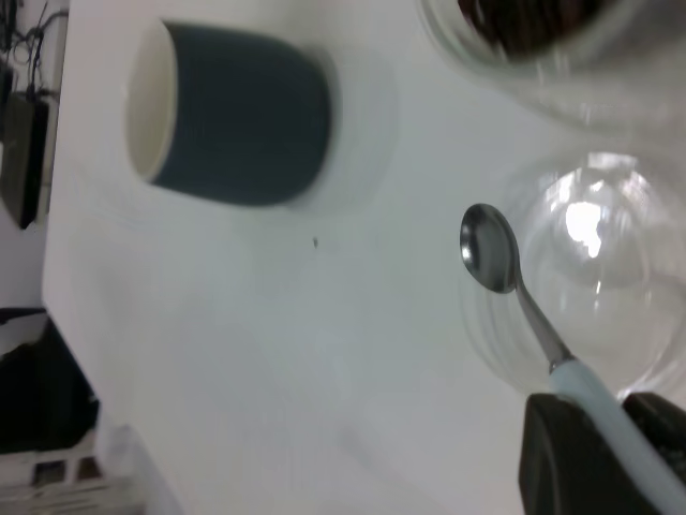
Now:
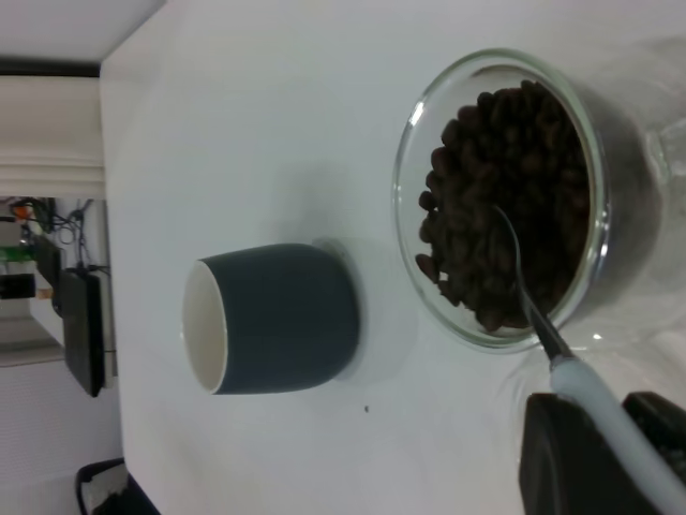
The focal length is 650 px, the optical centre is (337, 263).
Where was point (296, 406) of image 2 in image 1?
[236, 237]
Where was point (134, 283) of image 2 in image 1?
[83, 99]
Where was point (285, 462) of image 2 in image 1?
[212, 297]
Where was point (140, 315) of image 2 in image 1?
[84, 135]
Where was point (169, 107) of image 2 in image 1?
out of view
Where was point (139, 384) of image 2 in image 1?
[71, 210]
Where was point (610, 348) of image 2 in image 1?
[623, 174]
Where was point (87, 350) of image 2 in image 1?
[23, 178]
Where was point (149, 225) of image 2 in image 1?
[110, 32]
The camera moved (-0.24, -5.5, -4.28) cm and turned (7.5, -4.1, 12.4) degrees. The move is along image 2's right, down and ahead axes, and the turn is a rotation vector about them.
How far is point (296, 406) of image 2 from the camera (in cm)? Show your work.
Match in image 1: (236, 237)
Lens distortion: small
Without the rotation = (236, 237) rotated by (-7.5, 4.1, -12.4) degrees = (288, 339)
Parallax in y = 339 − 406 = -67 px
Pixels from centre = 339 − 263 = 76 px
Depth = (focal length × move down − pixels from centre × move ahead) ÷ parallax = (650 × (-5.5) − 76 × (-4.28)) ÷ (-67) = (-3575 − (-325.28)) ÷ (-67) = -3249.72 ÷ (-67) = 48.5 cm
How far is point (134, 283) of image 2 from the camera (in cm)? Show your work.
Match in image 1: (83, 99)
Lens distortion: small
Without the rotation = (83, 99) rotated by (-7.5, 4.1, -12.4) degrees = (120, 240)
Parallax in y = 240 − 283 = -43 px
Pixels from centre = 240 − 263 = -23 px
Depth = (focal length × move down − pixels from centre × move ahead) ÷ parallax = (650 × (-5.5) − (-23) × (-4.28)) ÷ (-43) = (-3575 − 98.44) ÷ (-43) = -3673.44 ÷ (-43) = 85.4 cm
